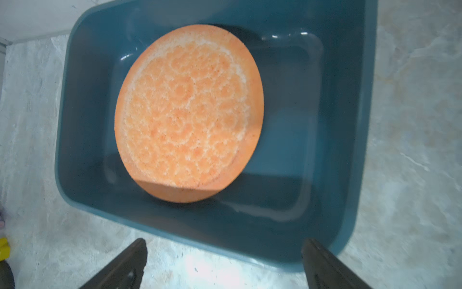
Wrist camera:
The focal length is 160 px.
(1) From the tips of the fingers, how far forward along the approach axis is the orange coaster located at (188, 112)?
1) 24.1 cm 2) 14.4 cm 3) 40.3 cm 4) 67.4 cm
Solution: 2
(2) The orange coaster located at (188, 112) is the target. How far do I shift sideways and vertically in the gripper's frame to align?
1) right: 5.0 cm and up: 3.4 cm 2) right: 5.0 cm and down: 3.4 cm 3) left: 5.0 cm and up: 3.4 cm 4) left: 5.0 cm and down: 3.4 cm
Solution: 3
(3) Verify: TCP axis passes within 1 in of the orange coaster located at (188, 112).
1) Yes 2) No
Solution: 2
